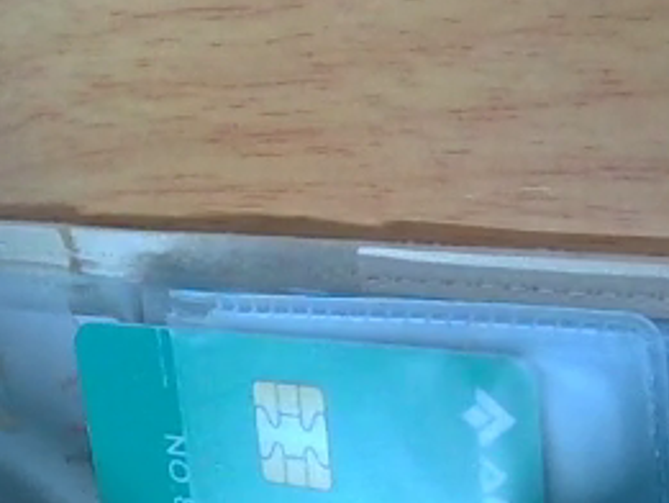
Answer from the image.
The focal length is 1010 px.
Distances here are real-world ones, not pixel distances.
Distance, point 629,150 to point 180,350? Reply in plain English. The straight-line distance between point 629,150 and point 180,350 is 0.050 m.
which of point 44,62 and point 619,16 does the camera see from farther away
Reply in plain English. Of the pair point 44,62 and point 619,16, the one farther out is point 44,62.
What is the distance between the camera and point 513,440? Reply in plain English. The depth of point 513,440 is 0.088 m.
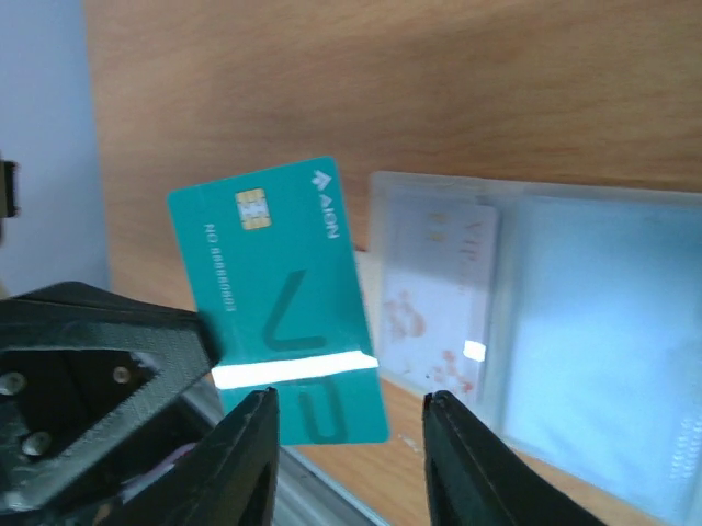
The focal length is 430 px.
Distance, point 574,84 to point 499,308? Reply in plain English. The straight-line distance between point 574,84 and point 499,308 is 0.082 m.
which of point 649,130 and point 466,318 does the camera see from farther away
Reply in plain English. Of the pair point 649,130 and point 466,318, the one farther out is point 466,318.
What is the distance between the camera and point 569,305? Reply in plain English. The depth of point 569,305 is 0.145 m.
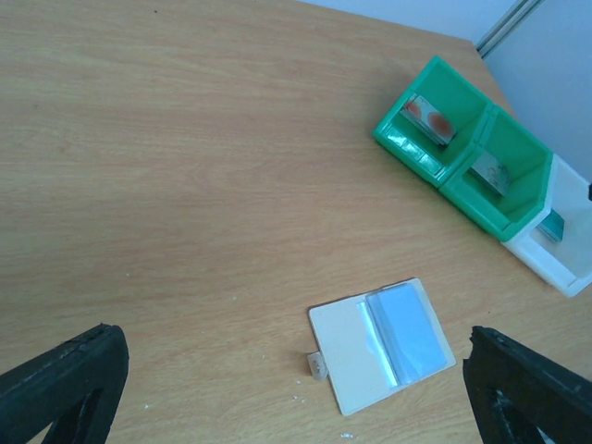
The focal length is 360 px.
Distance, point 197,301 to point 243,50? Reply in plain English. The straight-line distance between point 197,301 and point 243,50 is 0.365 m.
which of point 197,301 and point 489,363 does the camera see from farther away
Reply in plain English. Of the pair point 197,301 and point 489,363, the one farther out is point 197,301.
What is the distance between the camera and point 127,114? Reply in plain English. The depth of point 127,114 is 0.398 m.
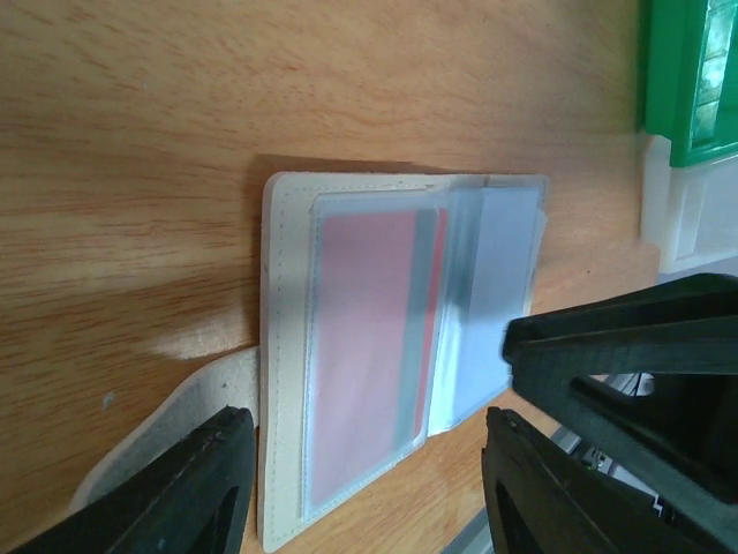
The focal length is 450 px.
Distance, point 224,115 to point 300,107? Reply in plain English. The straight-line distance between point 224,115 and point 300,107 is 0.020 m.
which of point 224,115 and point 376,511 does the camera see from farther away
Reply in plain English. Of the pair point 224,115 and point 376,511, the one farther out is point 376,511.
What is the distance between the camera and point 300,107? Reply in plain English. The depth of point 300,107 is 0.103 m.
